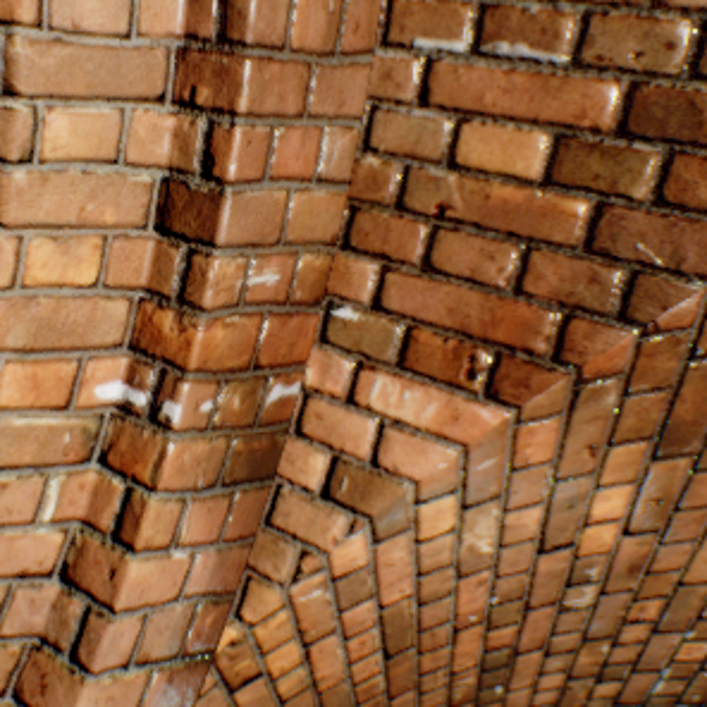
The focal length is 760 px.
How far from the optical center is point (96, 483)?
3.93 ft

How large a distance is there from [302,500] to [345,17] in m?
0.88

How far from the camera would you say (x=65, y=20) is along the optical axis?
0.86 meters

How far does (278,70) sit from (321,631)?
1.20 meters

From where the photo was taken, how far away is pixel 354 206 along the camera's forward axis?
4.71ft

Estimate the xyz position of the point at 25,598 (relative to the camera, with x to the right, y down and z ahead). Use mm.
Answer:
(-509, 377, 1143)

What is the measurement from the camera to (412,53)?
1325mm

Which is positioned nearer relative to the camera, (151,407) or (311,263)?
(151,407)

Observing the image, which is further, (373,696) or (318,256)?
(373,696)

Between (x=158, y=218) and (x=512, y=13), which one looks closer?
(x=158, y=218)

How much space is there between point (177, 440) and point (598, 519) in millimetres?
1021

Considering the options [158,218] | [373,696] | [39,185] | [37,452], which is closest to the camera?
[39,185]

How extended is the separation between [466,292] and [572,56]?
1.35ft

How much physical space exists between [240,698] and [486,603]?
64 centimetres

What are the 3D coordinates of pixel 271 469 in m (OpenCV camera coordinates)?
(-0.17, 0.22, 1.50)

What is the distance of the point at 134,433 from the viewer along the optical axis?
118cm

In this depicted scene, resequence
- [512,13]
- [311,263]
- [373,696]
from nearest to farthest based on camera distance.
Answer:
[512,13], [311,263], [373,696]

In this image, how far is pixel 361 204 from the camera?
143 cm

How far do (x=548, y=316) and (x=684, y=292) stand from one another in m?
0.19

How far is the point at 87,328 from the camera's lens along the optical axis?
3.55ft

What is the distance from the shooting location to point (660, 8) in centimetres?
118

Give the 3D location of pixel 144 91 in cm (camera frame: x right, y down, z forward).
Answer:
(-30, -38, 103)

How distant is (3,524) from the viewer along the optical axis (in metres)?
1.05
